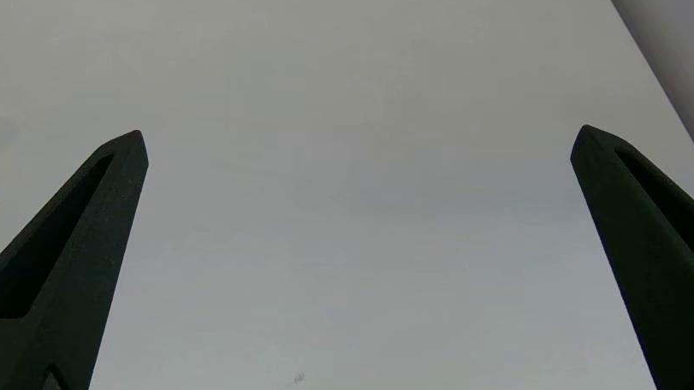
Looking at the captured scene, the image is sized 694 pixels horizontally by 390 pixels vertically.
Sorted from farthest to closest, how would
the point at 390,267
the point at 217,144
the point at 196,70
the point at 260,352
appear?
the point at 196,70 → the point at 217,144 → the point at 390,267 → the point at 260,352

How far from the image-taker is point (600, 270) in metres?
0.357

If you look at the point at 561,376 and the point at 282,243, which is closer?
the point at 561,376

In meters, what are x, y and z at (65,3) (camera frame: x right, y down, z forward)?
(-0.287, -0.195, 0.533)

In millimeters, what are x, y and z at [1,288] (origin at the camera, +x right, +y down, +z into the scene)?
(-51, 14, 78)

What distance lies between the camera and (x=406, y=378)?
30.2cm

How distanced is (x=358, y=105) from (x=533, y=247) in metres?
0.175

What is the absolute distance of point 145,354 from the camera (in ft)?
0.985

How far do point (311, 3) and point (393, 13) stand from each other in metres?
0.083

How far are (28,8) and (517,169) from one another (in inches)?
19.16

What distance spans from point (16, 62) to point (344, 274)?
359mm

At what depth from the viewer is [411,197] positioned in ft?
1.273

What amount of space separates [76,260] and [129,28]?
487 millimetres

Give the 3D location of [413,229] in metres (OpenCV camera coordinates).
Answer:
(0.043, 0.022, 0.369)

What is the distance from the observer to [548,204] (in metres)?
0.391

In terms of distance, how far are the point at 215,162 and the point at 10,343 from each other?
33.6 centimetres

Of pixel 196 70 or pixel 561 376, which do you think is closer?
pixel 561 376

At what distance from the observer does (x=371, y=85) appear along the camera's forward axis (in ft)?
1.538

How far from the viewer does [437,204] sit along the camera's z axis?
385mm

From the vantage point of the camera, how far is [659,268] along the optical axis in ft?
0.311

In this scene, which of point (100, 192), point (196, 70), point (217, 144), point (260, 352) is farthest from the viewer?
point (196, 70)

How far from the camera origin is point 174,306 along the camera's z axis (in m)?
0.320

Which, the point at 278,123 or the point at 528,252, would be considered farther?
the point at 278,123
